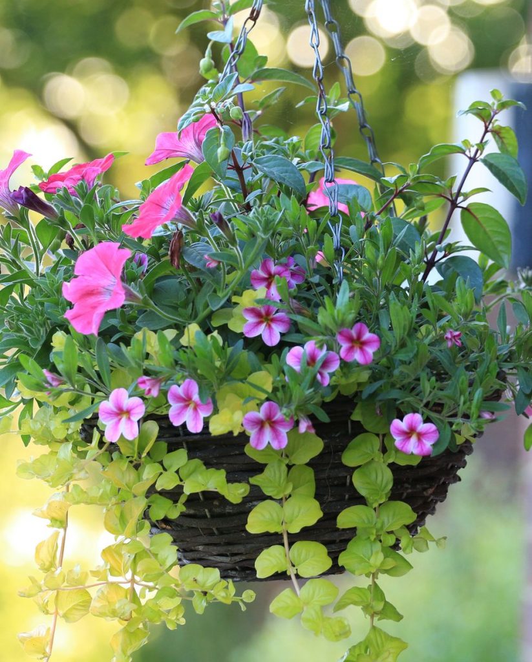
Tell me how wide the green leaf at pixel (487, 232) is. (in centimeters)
3.6 cm wide.
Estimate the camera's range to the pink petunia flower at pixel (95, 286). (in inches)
It's 30.7 in away.
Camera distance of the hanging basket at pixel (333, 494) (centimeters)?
I'd say 84.2 cm.
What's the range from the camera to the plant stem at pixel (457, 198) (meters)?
About 0.942 m from the camera.
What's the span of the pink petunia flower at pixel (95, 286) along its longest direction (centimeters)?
Estimated 7.0 cm.
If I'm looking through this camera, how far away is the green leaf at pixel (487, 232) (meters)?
Looks like 0.965 m.
